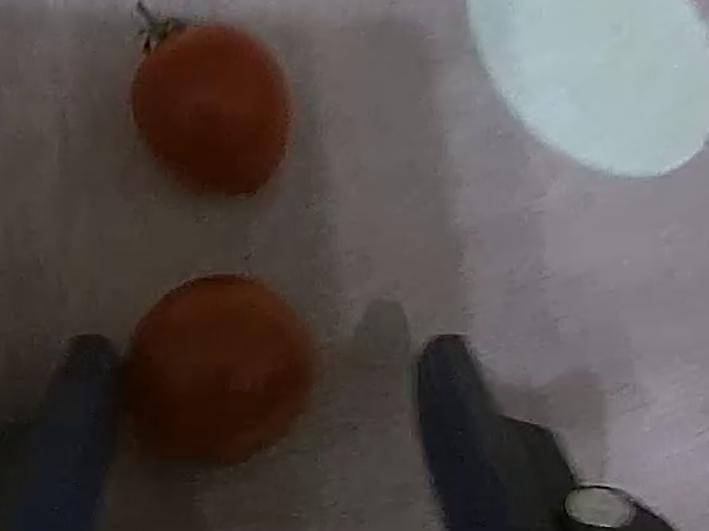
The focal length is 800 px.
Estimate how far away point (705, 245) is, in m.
0.16
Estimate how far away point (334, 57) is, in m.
0.17
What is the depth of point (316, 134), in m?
0.16
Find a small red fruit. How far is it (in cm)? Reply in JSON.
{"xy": [223, 359], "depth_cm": 11.5}
